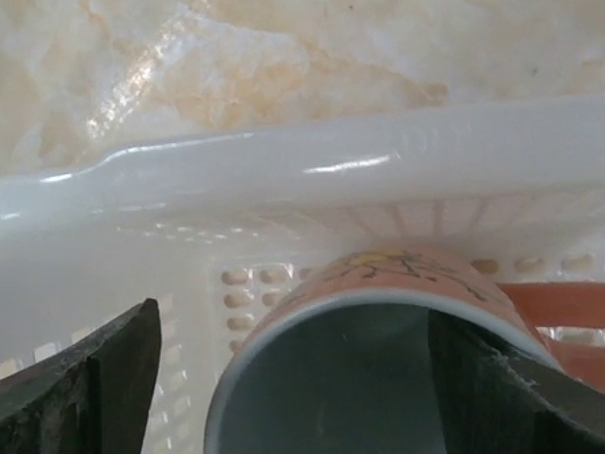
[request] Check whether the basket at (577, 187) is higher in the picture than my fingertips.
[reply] Yes
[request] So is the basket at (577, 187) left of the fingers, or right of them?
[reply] Right
